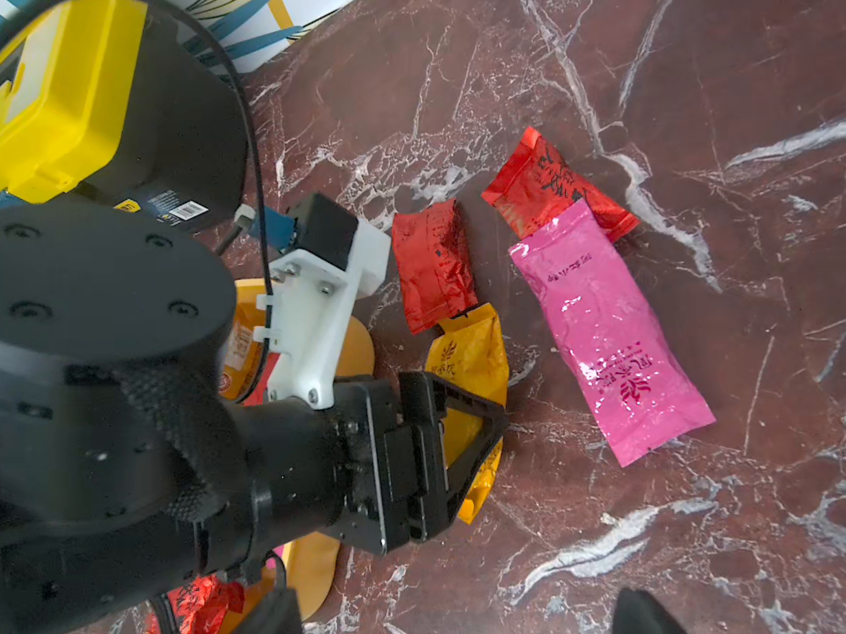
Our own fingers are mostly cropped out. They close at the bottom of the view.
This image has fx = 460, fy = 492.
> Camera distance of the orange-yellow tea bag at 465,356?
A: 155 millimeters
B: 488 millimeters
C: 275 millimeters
C
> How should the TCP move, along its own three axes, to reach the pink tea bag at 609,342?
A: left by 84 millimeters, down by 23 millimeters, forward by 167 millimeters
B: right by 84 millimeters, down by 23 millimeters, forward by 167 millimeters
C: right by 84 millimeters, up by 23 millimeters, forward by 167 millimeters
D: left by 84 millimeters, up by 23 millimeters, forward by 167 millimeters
B
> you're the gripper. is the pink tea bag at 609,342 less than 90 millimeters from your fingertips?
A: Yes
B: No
B
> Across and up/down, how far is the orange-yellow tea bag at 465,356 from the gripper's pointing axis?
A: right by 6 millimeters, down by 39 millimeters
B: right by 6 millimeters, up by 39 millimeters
A
